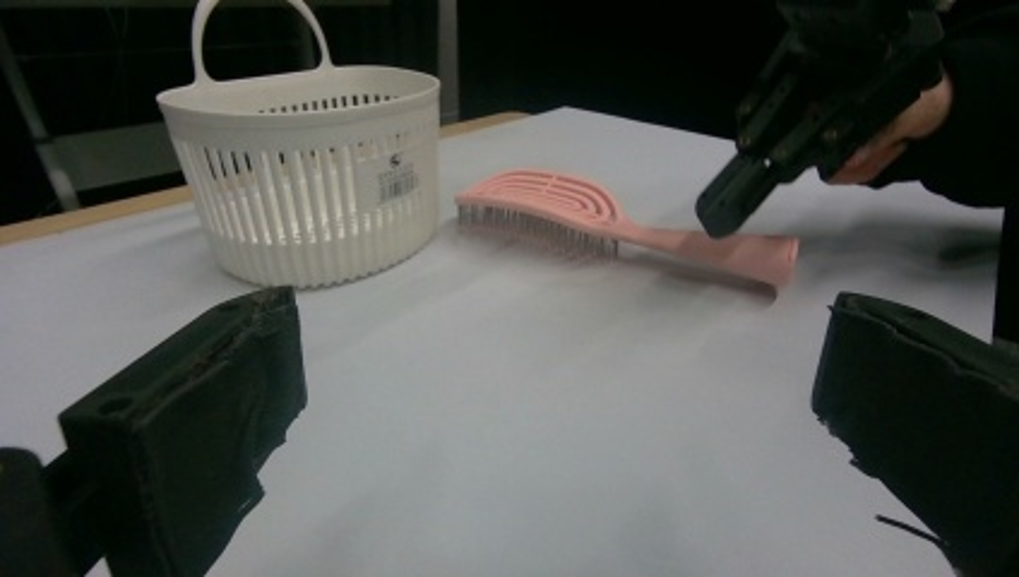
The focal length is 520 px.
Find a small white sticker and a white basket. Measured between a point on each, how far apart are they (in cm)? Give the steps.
Small white sticker: pixel (400, 181), depth: about 30.3 cm
White basket: pixel (299, 181), depth: about 26.6 cm
Difference across the image: about 4.5 cm
Depth difference = 30.3 - 26.6 = 3.7 cm
Straight-line distance = sqrt(difference across the image^2 + depth difference^2) = sqrt(4.5^2 + 3.7^2) = 5.8 cm
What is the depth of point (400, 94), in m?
0.369
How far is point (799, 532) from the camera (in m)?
0.178
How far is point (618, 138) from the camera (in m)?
0.615
